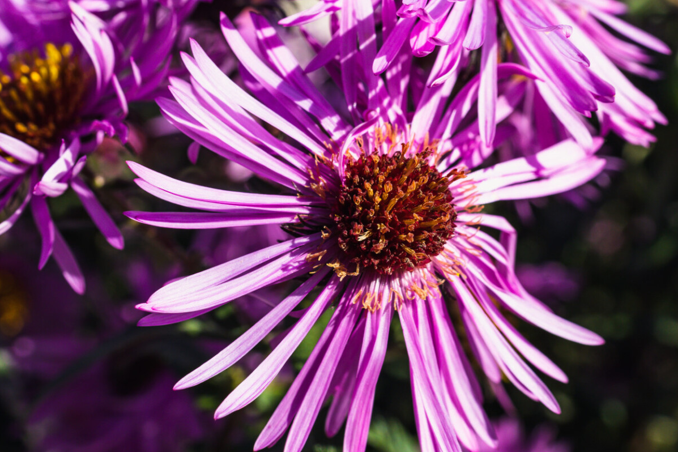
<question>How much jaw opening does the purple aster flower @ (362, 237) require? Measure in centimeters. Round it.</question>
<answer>Approx. 4 cm.</answer>
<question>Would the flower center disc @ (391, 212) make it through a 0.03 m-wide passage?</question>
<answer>Yes.</answer>
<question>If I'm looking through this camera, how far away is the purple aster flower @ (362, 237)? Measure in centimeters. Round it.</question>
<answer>Approx. 7 cm.</answer>
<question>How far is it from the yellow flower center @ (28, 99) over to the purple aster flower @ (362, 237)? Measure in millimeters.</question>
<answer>Approx. 32 mm.</answer>
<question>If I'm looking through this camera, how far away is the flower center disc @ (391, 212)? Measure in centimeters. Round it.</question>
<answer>Approx. 7 cm.</answer>
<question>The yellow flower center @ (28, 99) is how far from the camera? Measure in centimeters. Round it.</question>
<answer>Approx. 8 cm.</answer>
